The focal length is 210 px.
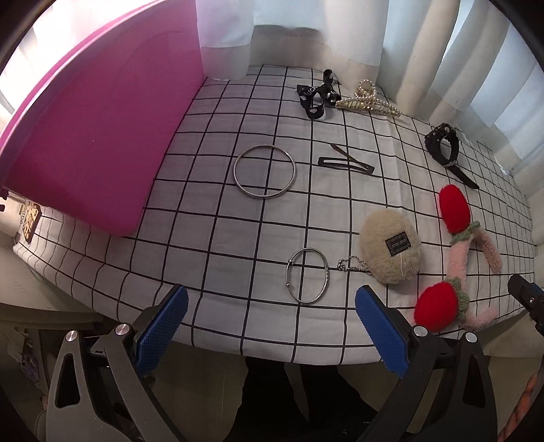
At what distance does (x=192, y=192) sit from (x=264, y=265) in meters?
0.11

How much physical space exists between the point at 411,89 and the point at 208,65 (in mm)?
335

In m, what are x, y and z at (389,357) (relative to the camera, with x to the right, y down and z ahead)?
(0.050, 0.054, 0.064)

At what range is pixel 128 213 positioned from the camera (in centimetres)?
17.9

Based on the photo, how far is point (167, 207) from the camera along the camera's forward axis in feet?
0.69

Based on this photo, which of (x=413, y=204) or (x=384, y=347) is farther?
(x=413, y=204)

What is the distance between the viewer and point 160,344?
0.07 metres

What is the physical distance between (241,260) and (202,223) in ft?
0.18

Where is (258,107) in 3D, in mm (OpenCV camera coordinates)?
(-17, -171, 259)

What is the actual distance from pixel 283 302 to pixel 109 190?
0.19 m

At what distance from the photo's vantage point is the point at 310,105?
0.830 feet

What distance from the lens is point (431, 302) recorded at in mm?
153

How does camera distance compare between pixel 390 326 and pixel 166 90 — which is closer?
pixel 390 326

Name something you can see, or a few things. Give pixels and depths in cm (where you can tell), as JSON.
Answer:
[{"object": "pink box", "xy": [98, 136]}, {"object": "black ribbon bow", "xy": [316, 95], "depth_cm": 26.8}, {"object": "large silver bangle", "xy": [264, 170]}, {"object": "black watch", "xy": [445, 150]}, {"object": "beige fluffy pouch", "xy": [390, 249], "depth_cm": 16.0}, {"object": "dark hair clip", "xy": [345, 162], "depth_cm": 23.0}]

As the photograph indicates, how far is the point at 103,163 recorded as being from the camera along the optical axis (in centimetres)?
12.3

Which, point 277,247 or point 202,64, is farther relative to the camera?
point 202,64

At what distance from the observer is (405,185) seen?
0.22 meters

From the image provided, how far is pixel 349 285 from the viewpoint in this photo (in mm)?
186
